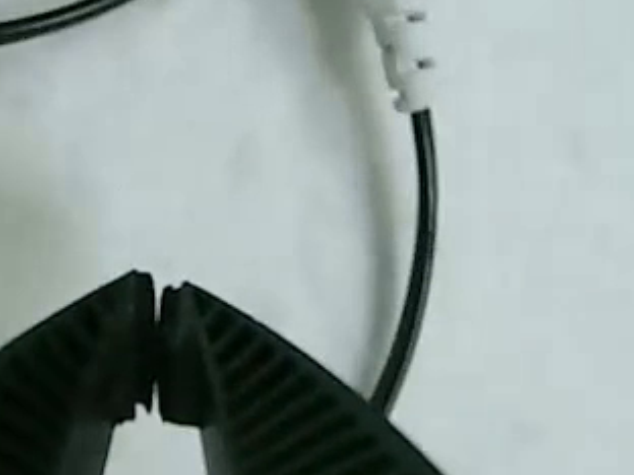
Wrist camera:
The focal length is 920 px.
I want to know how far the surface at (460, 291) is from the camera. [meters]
Somewhere near 0.167m.
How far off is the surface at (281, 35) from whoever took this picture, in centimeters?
Roughly 15.5cm.
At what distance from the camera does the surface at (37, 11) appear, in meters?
Roughly 0.143m from the viewpoint.
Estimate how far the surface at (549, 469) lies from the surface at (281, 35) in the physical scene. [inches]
Just about 3.5in.
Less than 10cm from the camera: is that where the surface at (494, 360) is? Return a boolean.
False
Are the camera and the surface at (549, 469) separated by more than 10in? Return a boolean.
False
